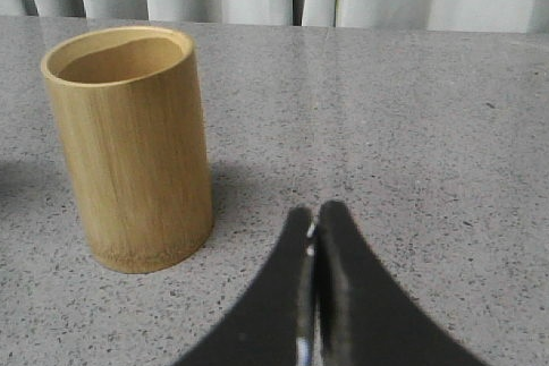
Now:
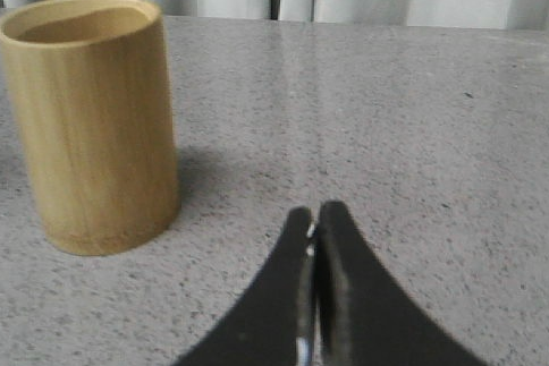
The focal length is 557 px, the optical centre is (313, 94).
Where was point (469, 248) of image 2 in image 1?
[490, 267]
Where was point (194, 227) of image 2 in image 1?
[228, 244]
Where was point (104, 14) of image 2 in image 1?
[140, 44]
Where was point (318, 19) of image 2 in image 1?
[340, 24]
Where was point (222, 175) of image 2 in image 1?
[252, 190]
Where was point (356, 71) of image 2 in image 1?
[379, 81]
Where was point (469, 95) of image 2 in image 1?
[490, 105]
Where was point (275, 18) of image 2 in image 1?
[298, 24]
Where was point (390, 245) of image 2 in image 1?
[414, 264]
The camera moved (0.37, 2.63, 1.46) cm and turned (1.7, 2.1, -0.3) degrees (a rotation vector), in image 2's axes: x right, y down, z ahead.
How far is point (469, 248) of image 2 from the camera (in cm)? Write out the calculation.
Same point in image 1: (490, 267)
Lens distortion: small
Without the rotation = (490, 267) rotated by (-1.7, -2.1, 0.3) degrees = (468, 284)
Disparity in y = 284 - 248 = 36 px
Pixels from centre = 284 - 94 = 190 px
Depth = (focal length * move down - pixels from centre * move ahead) / disparity = (557 * 2.63 - 190 * 1.46) / 36 = (1464.91 - 277.4) / 36 = 1187.51 / 36 = 33.0 cm
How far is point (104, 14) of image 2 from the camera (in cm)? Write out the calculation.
Same point in image 1: (140, 44)
Lens distortion: small
Without the rotation = (140, 44) rotated by (-1.7, -2.1, 0.3) degrees = (118, 59)
Disparity in y = 59 - 14 = 45 px
Pixels from centre = 59 - 94 = -35 px
Depth = (focal length * move down - pixels from centre * move ahead) / disparity = (557 * 2.63 - (-35) * 1.46) / 45 = (1464.91 - (-51.1)) / 45 = 1516.01 / 45 = 33.7 cm
